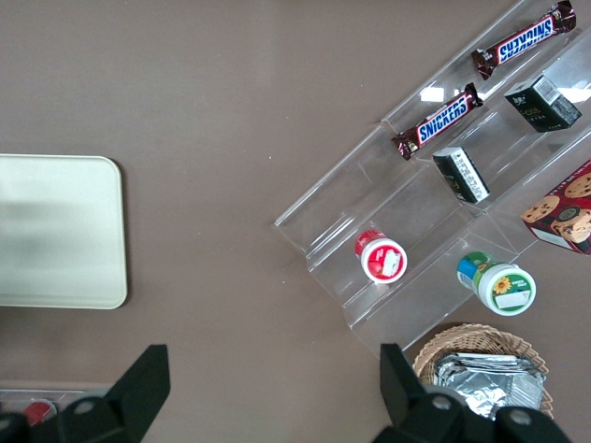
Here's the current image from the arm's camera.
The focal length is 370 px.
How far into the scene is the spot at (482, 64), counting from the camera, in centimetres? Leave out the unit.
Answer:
52
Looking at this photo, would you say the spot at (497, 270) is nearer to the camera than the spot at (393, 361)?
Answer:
no
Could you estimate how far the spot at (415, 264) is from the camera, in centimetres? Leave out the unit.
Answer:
58
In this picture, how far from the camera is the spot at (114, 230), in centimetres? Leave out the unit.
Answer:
62
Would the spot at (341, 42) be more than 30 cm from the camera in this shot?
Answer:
yes
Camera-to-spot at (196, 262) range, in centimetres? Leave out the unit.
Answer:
63
